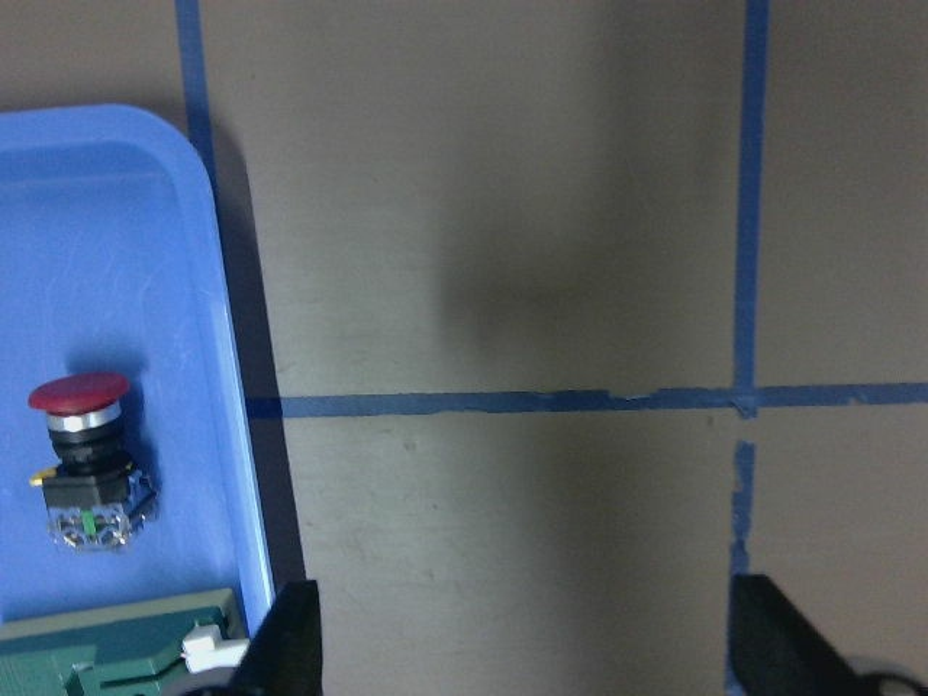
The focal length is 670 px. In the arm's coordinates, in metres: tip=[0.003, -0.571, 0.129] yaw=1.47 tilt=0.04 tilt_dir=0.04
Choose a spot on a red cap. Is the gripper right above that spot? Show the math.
Red cap: at (76, 395)
Going straight down, the gripper lands at: (494, 421)
Gap right in the image ≈ -0.175 m
Gap up in the image ≈ 0.023 m
Image right, in the arm's axes = (cos(yaw), sin(yaw)) = (cos(1.47), sin(1.47)) = (0.101, 0.995)
Image up, in the arm's axes = (-sin(yaw), cos(yaw)) = (-0.995, 0.101)
Move = gap right × image right + gap up × image up = -0.175 × (0.101, 0.995) + 0.023 × (-0.995, 0.101) = (-0.041, -0.172) m
New position = tip + move = (0.003, -0.571) + (-0.041, -0.172) = (-0.038, -0.743) m
Length of the move = √((-0.041)² + (-0.172)²) = 0.177 m
Lined up (within 0.02 m)? 0.177 ≥ 0.02, so no
